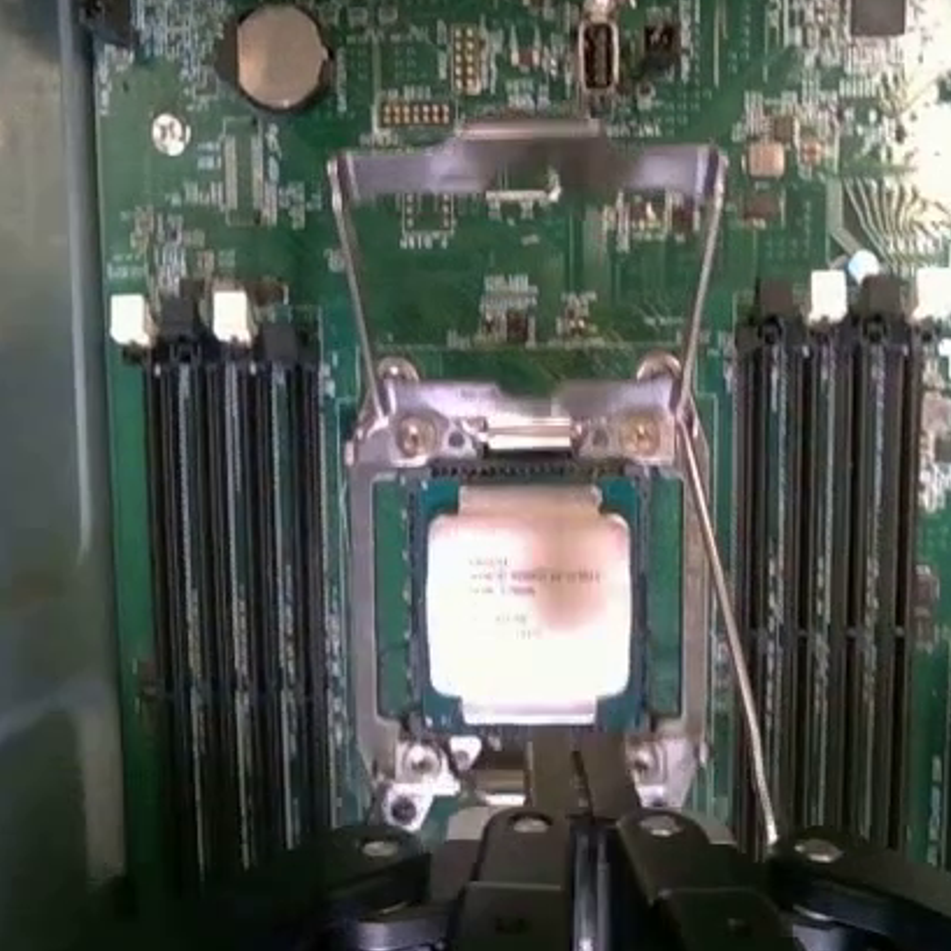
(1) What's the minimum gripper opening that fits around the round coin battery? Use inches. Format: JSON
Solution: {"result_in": 0.7}
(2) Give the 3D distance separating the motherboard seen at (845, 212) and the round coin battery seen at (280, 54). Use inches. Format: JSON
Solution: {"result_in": 4.7}
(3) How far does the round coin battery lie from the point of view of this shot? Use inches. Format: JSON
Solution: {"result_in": 7.2}
